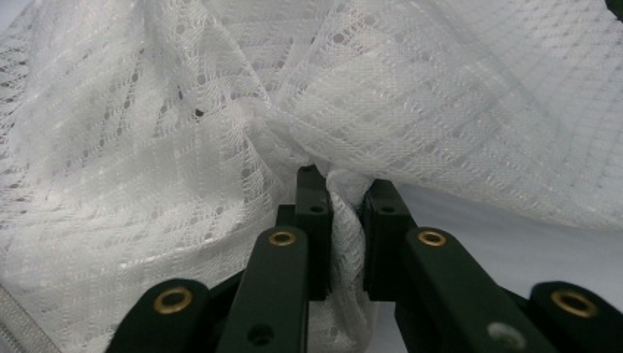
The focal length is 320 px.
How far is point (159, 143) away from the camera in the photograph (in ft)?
0.469

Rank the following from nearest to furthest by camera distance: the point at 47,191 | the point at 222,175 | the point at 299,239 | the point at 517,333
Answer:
the point at 517,333, the point at 299,239, the point at 222,175, the point at 47,191

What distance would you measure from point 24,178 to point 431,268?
0.648ft

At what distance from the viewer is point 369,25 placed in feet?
0.382

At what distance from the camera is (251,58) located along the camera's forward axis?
140mm

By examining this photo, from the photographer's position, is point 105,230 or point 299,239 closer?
point 299,239

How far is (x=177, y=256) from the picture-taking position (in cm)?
11.6

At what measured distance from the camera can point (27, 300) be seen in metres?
0.110

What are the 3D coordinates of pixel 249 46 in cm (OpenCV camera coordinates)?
(-2.7, -5.8, 14.1)

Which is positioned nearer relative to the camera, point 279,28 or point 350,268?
point 350,268

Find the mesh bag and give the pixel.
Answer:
[221, 133]

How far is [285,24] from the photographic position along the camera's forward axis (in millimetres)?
137

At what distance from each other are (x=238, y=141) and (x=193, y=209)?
0.113 ft

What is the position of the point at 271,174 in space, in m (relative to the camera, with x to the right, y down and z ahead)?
(-0.015, -0.001, 0.122)

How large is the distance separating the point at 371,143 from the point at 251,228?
0.056 metres

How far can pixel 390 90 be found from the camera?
0.347 feet

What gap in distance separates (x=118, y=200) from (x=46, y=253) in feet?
0.107

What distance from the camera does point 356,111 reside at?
103 millimetres
